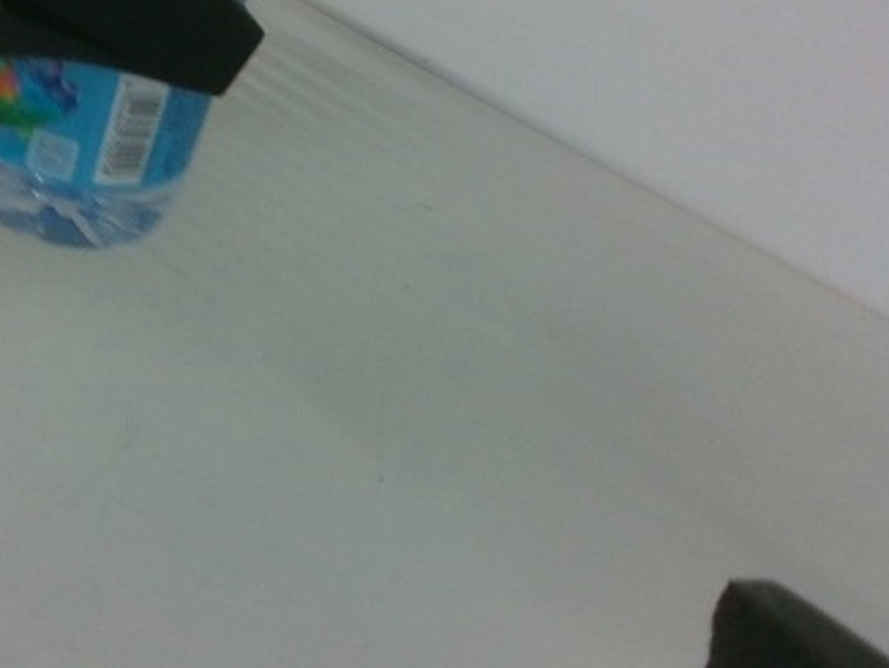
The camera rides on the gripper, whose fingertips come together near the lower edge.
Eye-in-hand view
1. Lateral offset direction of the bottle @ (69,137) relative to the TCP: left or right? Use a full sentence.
Measured against the claw, the bottle @ (69,137) lies left.
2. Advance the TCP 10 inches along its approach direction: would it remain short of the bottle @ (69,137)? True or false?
false
